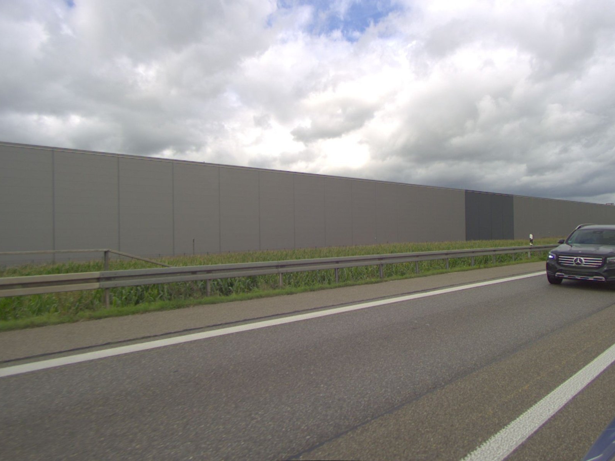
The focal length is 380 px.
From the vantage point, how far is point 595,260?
927 cm

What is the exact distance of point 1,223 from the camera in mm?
46557

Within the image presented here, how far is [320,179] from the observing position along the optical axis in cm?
7505

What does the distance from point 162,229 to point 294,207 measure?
78.7 feet

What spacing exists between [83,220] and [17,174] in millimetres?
8619

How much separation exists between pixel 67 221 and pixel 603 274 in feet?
184

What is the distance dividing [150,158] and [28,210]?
1596 centimetres

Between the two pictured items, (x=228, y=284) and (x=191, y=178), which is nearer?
(x=228, y=284)

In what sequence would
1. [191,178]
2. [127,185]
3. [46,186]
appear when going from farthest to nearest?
[191,178]
[127,185]
[46,186]

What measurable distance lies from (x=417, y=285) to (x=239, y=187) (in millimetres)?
57064

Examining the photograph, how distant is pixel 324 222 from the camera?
75.2 m

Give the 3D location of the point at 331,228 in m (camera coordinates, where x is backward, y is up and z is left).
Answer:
(-76.52, 0.46, -4.78)

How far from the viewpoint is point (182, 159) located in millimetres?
58846

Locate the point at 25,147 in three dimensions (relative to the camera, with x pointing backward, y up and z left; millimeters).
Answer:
(-47888, 9793, 34333)

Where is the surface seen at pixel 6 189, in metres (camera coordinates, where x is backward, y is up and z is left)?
(-46.77, 4.73, 35.77)

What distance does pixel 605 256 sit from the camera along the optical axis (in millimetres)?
9062

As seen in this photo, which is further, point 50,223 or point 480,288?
point 50,223

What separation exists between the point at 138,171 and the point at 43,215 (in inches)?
496

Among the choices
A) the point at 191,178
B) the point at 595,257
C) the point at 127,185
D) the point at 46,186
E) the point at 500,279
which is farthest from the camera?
the point at 191,178

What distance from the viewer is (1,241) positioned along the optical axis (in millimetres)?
46544

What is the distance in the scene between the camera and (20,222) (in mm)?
47608

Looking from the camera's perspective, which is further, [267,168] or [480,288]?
[267,168]

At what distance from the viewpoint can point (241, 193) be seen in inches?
2557
